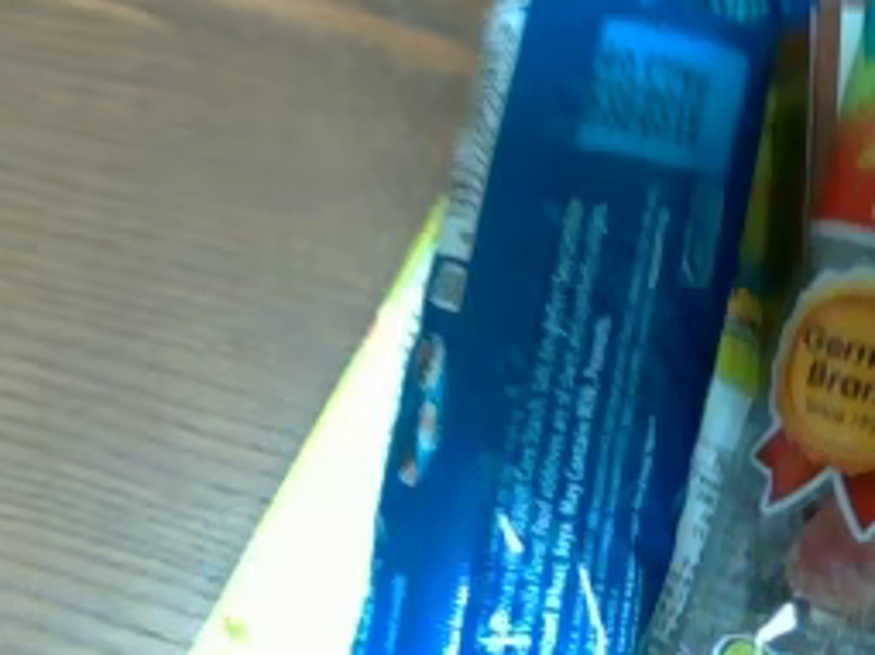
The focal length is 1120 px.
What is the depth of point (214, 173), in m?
0.228
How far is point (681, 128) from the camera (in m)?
0.147
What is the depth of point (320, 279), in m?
0.221
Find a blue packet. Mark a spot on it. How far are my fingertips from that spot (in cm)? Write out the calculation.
Where the fingertips would meet: at (476, 588), depth ≈ 9.5 cm
Blue packet: at (609, 138), depth ≈ 14.7 cm
Ahead = object depth - fingertip depth = 14.7 - 9.5 = 5.2 cm
Right of the fingertips ≈ 1.7 cm
Down from the fingertips ≈ -4.1 cm
Total distance = √(ahead² + right² + down²) = √(5.2² + 1.7² + (-4.1)²) = 6.8 cm
